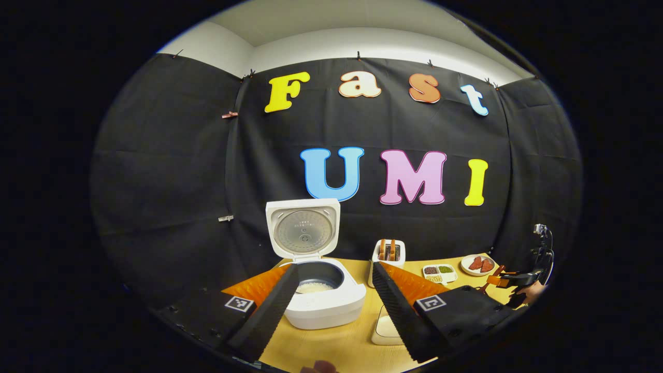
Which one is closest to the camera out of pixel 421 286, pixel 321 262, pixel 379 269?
pixel 421 286

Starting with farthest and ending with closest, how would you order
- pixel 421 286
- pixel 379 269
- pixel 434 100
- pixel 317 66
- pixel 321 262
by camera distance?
pixel 317 66 → pixel 434 100 → pixel 321 262 → pixel 379 269 → pixel 421 286

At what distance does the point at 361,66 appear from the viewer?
0.738 meters

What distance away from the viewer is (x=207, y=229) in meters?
0.725

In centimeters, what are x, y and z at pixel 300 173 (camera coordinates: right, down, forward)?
(-17.4, -9.8, 87.4)

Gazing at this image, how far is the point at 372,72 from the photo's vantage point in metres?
0.728

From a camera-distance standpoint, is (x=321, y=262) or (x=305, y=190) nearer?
(x=321, y=262)

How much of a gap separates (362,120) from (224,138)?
2.813 feet

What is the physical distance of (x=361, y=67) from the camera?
0.740 m

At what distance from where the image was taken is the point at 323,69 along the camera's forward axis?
0.776m

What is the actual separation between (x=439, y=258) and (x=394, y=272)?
94.9 centimetres

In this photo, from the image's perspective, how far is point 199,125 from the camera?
0.645 m

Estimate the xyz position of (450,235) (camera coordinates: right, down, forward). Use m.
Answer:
(0.670, 0.297, 0.733)

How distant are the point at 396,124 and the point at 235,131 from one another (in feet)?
3.187

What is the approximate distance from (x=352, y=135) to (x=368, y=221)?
507mm

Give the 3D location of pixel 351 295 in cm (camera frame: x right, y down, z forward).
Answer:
(4.8, 29.9, 33.5)

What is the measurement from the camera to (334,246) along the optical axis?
1.918ft

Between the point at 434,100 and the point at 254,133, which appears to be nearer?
the point at 434,100

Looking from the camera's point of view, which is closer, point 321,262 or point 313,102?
point 321,262

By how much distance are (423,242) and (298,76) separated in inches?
53.23

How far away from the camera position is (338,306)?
29.6cm

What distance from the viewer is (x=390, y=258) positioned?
1.762 feet

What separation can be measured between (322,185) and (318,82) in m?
0.703
